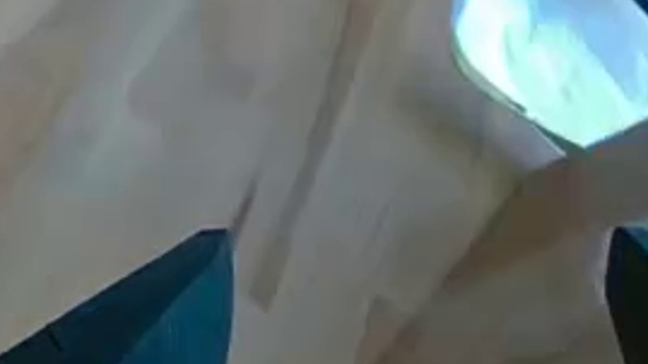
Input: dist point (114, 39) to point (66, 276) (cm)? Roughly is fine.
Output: Roughly 10 cm
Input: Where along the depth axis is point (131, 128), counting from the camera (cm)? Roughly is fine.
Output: Roughly 29 cm
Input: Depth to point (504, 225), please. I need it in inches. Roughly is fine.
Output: Roughly 15 in
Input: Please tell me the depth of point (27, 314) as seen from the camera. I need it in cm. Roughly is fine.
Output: Roughly 25 cm
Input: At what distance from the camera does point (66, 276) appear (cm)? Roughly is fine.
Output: Roughly 26 cm
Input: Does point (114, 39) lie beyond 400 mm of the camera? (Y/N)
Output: N
